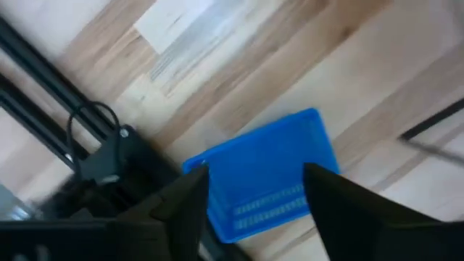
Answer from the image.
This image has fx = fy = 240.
Is the fingertip distance to the blue basket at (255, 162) shorter than 400 mm? (Y/N)
Y
